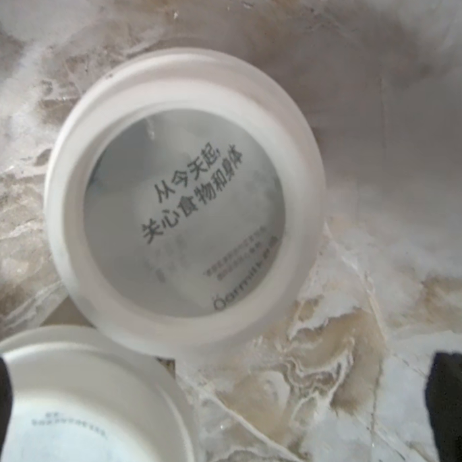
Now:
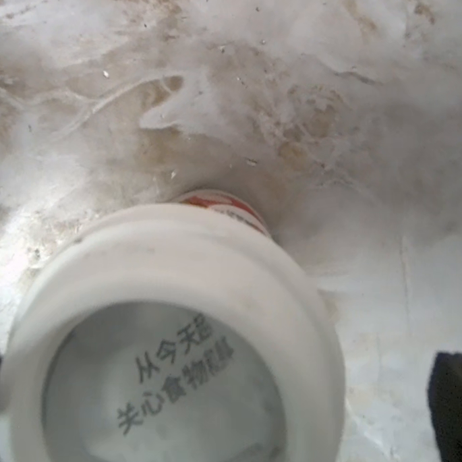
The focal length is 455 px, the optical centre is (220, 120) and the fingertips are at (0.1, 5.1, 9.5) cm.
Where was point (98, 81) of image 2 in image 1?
out of view
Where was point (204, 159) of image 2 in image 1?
[204, 1]
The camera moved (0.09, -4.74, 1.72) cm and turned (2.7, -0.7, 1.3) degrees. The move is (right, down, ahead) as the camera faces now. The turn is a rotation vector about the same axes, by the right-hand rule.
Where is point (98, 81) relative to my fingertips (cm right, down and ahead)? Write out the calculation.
Same point in image 1: out of view, so can't triangulate
Estimated depth ≈ 15.9 cm
Right of the camera ≈ -4.3 cm
Down from the camera ≈ -1.2 cm
Offset = (right, down, depth) - fingertips = (-4.3, -1.2, 15.9) - (0.1, 5.1, 9.5) = (-4.4, -6.3, 6.4) cm
If I closed now, would that point be between the fingertips? no
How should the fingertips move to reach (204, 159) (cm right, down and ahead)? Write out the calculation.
Same point in image 1: (204, 1)
Lens distortion: small, but non-square pixels can throw off triangulation
Estimated depth ≈ 16.1 cm
Right of the camera = (x - centre x) × depth / focal length = (204 - 220) × 16.1 / 455 = -0.6 cm
Down from the camera = (y - centre y) × depth / focal length = (159 - 120) × 16.1 / 455 = 1.4 cm
Offset = (right, down, depth) - fingertips = (-0.6, 1.4, 16.1) - (0.1, 5.1, 9.5) = (-0.7, -3.7, 6.6) cm
If I closed now, would that point be between the fingertips? no
